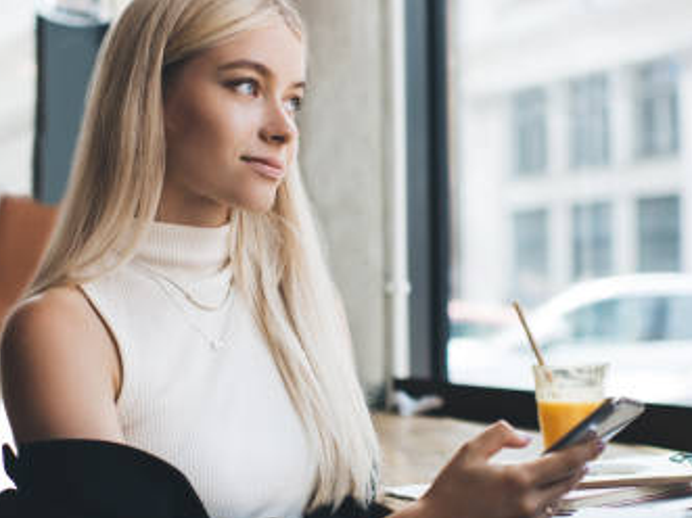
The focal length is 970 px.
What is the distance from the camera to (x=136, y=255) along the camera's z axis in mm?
1262

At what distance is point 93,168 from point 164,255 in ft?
0.47

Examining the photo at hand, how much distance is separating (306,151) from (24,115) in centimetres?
145

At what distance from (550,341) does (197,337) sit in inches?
294

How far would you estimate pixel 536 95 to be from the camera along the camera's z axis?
21.6 m

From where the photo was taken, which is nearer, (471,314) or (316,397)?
(316,397)

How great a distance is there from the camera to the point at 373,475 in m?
1.34

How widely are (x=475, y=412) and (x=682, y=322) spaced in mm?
9764

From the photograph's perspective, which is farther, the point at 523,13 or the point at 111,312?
the point at 523,13

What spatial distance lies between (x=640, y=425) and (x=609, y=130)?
63.8 ft

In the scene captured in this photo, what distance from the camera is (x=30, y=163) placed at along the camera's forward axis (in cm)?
326

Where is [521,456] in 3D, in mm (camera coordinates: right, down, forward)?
(300, 337, 1641)

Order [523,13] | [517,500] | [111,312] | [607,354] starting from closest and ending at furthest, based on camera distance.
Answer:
[517,500]
[111,312]
[607,354]
[523,13]

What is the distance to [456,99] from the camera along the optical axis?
9.34 ft

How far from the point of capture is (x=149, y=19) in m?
1.25

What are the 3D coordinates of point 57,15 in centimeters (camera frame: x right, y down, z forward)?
(-75, -63, 258)

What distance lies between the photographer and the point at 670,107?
1982 centimetres

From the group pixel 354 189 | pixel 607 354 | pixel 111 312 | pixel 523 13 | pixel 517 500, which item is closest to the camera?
pixel 517 500

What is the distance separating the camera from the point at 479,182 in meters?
23.2

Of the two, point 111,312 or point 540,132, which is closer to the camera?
point 111,312

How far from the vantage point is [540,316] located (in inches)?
281

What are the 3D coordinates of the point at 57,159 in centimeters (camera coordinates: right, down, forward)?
(-94, -32, 321)

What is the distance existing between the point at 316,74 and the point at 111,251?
1.33m
